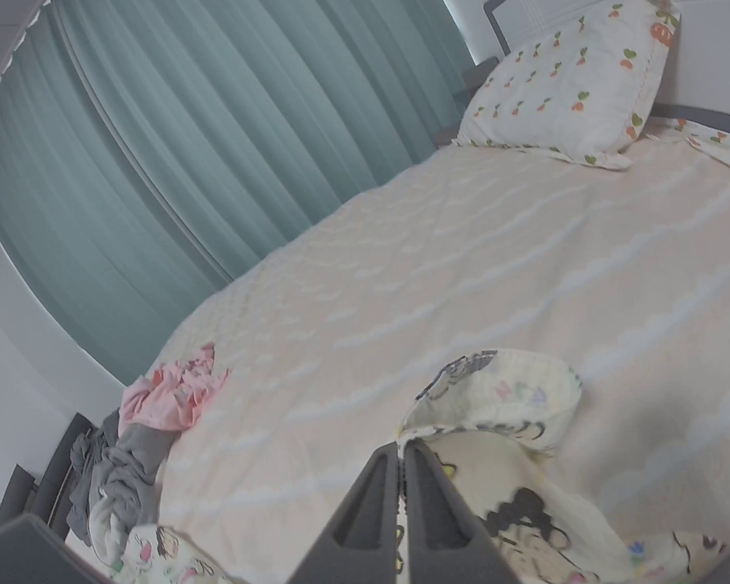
What is the depth value of the point at (255, 174)? Use a full sentence. Answer: The photo places the point at (255, 174) at a depth of 123.0 cm.
How far does the camera sit from the point at (513, 221)? Use a full sentence. Answer: The photo places the point at (513, 221) at a depth of 31.8 cm.
The point at (500, 282) further away than the point at (601, 473)? Write 1 for yes and 0 for no. Answer: 1
Any idea how far the point at (477, 246) is from the point at (500, 282)? Use a full sentence. Answer: The straight-line distance between the point at (477, 246) and the point at (500, 282) is 8.7 cm.
Measure the straight-line distance from the point at (325, 134) to the point at (601, 473). Use a full sentence. Answer: The distance separating the point at (325, 134) and the point at (601, 473) is roughly 140.1 cm.
What is the depth value of the point at (325, 134)? Use a full sentence. Answer: The point at (325, 134) has a depth from the camera of 116.9 cm.
Estimate the camera's range to the point at (342, 299). Use a full sentence. Answer: The z-distance from the camera to the point at (342, 299) is 41.6 cm.
